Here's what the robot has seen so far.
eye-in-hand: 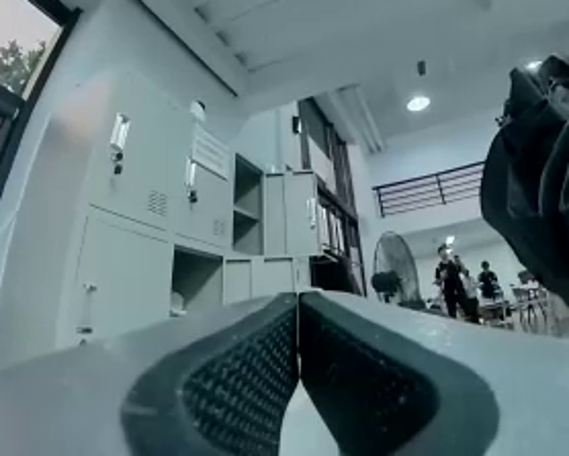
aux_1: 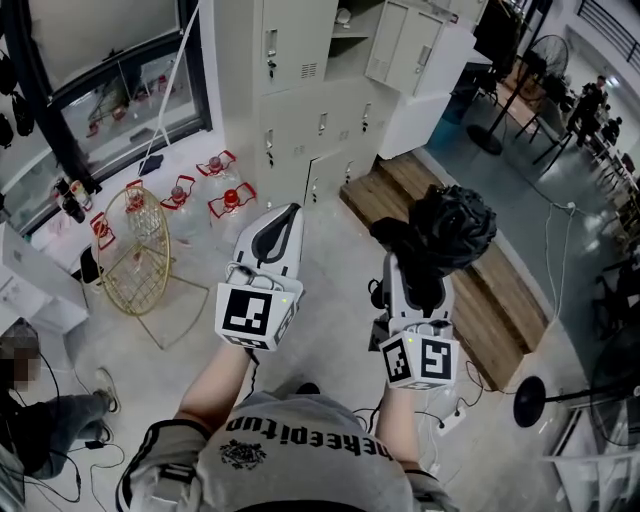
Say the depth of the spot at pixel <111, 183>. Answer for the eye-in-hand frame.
Approximately 74.1 centimetres.
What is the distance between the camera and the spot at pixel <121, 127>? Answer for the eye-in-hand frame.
Approximately 77.2 centimetres.
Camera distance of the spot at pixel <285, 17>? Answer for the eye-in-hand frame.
Approximately 169.4 centimetres.
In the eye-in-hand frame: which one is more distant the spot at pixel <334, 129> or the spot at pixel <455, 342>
The spot at pixel <334, 129>.
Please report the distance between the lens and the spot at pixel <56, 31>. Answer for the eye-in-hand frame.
Approximately 119.3 centimetres.
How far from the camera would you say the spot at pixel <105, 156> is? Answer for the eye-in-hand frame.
Approximately 72.3 centimetres.
